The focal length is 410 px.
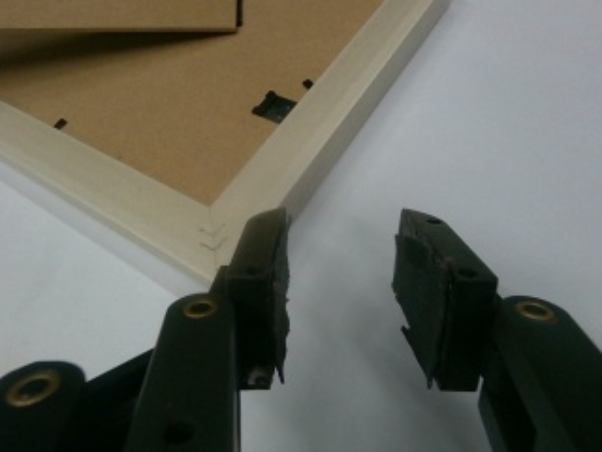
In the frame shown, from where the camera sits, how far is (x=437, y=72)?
0.201 meters

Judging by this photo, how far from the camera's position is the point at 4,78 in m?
0.227

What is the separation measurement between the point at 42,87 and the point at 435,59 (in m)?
0.206

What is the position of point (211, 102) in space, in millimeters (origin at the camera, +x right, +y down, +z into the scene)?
(-42, -58, 191)

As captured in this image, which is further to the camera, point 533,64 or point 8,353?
point 533,64

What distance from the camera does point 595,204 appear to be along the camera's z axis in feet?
0.501

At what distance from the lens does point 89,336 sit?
151 mm

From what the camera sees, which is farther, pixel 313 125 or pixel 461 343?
pixel 313 125

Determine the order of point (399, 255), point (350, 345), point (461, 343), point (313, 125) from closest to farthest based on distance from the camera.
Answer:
point (461, 343)
point (399, 255)
point (350, 345)
point (313, 125)

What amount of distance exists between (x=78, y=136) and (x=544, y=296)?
0.208 meters

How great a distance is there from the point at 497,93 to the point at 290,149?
103 mm

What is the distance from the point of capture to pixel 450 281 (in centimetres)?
7.4

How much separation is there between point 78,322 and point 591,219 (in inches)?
7.72

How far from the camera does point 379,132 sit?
185 mm

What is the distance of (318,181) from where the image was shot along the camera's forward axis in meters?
0.171

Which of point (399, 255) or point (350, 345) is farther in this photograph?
point (350, 345)

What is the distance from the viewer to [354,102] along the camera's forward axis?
17.4 centimetres

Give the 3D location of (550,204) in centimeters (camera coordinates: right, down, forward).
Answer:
(9.5, -0.8, 15.5)

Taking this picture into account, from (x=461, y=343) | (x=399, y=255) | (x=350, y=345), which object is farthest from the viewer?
(x=350, y=345)

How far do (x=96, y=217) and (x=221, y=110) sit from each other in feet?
0.236

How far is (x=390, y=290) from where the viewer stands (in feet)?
0.477

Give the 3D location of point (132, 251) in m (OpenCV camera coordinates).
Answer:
(-0.069, 0.010, 0.169)

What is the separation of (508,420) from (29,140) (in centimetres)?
21.9
